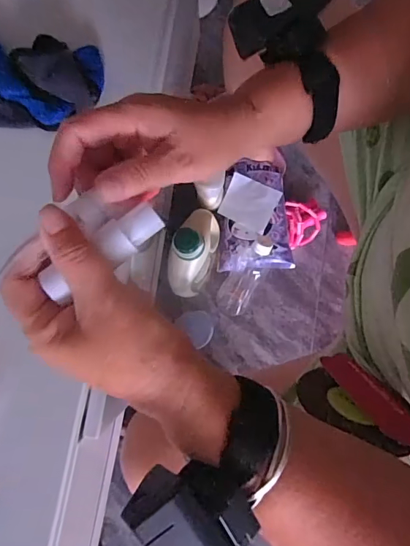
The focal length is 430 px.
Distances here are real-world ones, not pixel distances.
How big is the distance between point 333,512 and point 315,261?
60.0 cm

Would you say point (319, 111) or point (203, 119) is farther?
point (319, 111)

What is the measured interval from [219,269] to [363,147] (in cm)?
40.1

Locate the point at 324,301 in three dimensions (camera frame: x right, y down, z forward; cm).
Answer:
(21.5, 5.0, 78.7)

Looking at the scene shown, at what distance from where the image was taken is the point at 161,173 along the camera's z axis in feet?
0.785

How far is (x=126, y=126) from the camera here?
23.8 centimetres

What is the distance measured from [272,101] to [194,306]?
552mm

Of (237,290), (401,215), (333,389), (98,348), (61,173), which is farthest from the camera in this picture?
(237,290)

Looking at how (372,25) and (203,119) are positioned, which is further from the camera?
(372,25)

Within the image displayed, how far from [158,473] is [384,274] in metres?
0.223

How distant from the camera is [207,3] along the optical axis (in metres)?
0.741

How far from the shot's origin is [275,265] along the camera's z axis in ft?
2.380

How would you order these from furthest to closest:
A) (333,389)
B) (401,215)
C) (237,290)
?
(237,290), (333,389), (401,215)

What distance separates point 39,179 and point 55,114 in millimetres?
109

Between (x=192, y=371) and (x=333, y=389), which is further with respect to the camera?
(x=333, y=389)

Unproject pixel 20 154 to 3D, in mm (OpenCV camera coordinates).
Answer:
(-211, -137, 487)

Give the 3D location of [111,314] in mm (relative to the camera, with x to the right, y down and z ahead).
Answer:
(-45, 20, 215)

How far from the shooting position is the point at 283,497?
0.744ft

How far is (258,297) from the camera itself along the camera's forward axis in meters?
0.792

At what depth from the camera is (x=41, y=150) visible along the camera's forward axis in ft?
1.622

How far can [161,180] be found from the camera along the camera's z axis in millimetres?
242

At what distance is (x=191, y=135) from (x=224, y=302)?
545mm

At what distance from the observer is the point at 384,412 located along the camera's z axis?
1.096 ft
